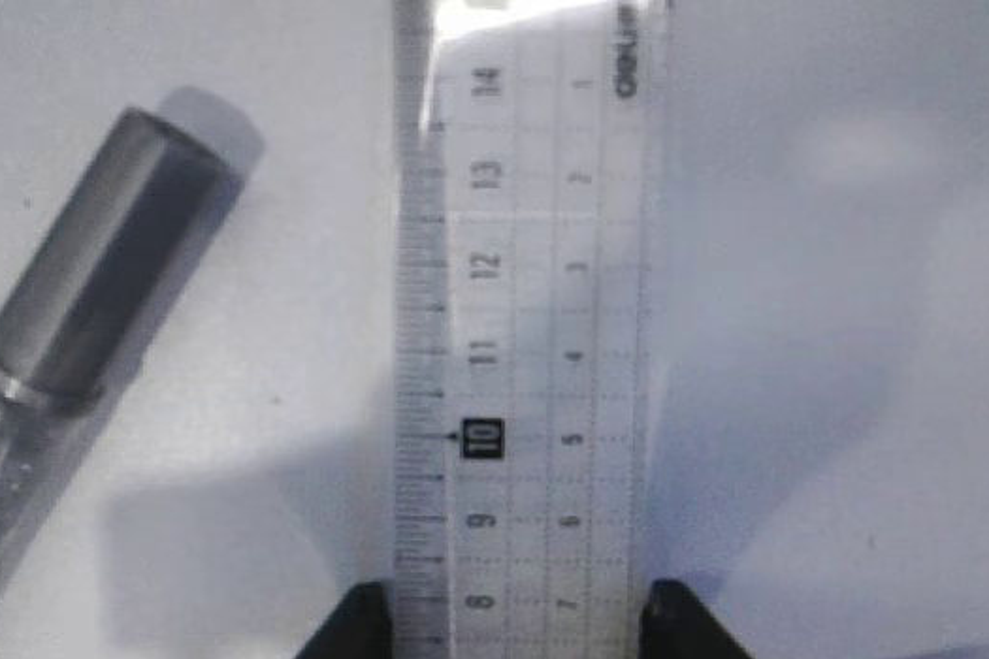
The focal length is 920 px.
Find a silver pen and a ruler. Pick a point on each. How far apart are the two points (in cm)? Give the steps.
Silver pen: at (12, 415), depth ≈ 10.0 cm
Ruler: at (526, 98), depth ≈ 10.4 cm
Difference in the image plane ≈ 6.6 cm
Depth difference = 10.4 − 10.0 = 0.4 cm
Distance = √(difference in the image plane² + depth difference²) = √(6.6² + 0.4²) = 6.6 cm
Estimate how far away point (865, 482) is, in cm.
11.9
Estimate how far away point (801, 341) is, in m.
0.114
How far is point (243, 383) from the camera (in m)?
0.113
